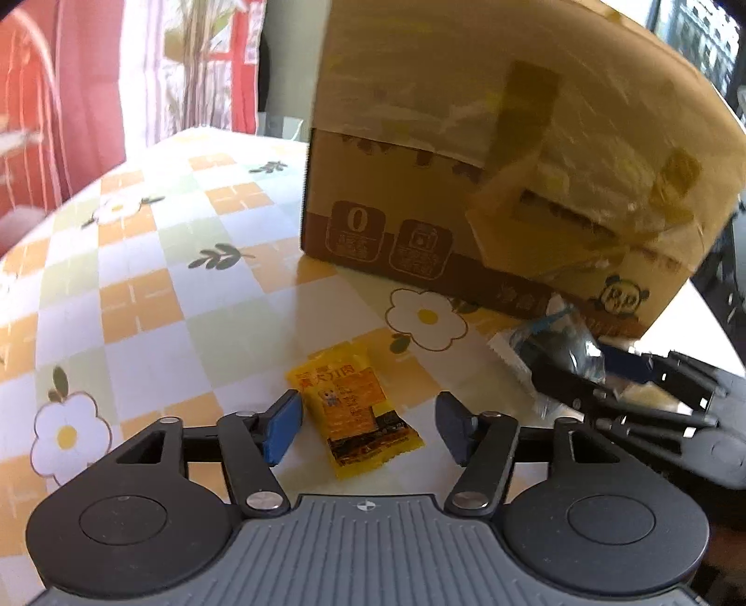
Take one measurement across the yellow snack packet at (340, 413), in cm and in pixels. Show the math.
Real size ≈ 3.5 cm
Edge pixels: (316, 426), (383, 392)
Size in the image = √((383 - 316)² + (426 - 392)²) = 75 px
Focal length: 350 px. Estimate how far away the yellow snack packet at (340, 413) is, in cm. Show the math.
Distance = focal length · real size / size in the image = 350 · 3.5 / 75 = 16.3 cm
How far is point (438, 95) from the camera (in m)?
0.151
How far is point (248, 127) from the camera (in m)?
0.675
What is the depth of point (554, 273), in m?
0.209
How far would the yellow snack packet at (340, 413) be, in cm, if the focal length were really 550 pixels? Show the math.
Distance = focal length · real size / size in the image = 550 · 3.5 / 75 = 25.7 cm
